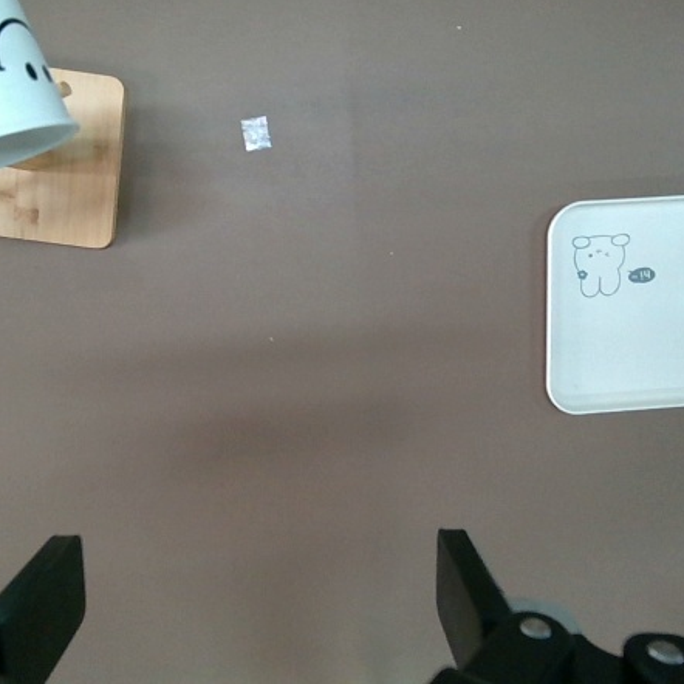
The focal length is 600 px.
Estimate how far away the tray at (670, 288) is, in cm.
63.5
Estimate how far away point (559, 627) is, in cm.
10.3
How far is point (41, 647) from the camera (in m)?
0.125
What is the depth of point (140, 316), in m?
0.597
